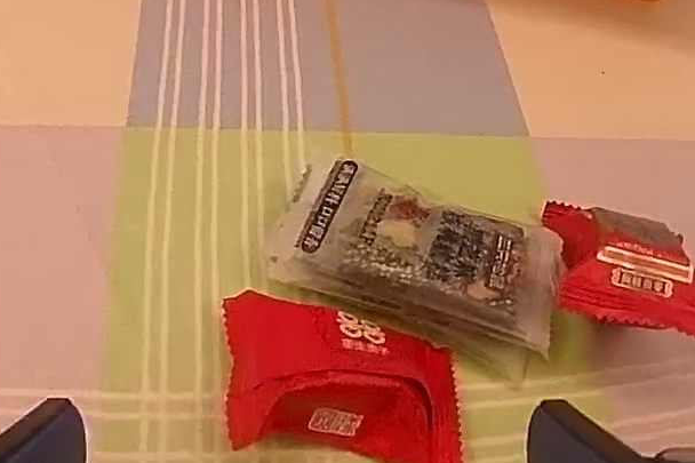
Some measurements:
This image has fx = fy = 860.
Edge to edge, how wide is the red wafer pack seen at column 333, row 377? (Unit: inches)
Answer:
My estimate is 1.4 inches.
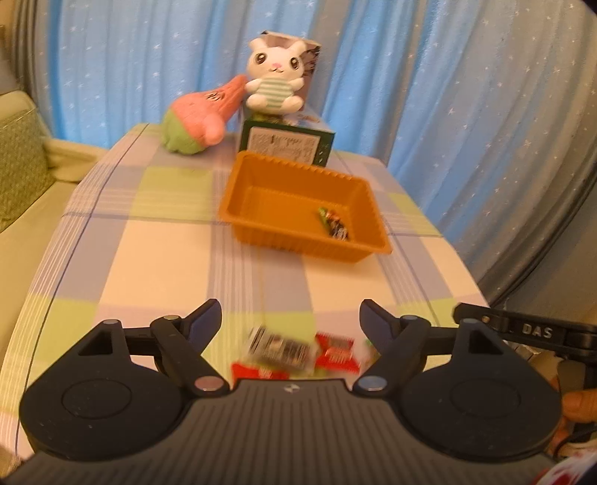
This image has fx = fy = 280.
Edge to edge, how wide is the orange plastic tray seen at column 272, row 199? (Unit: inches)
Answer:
My estimate is 10.6 inches.
